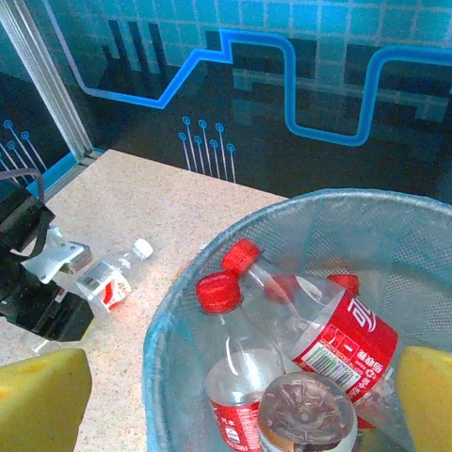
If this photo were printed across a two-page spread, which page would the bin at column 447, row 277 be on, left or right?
right
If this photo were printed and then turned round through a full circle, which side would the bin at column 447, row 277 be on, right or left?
right
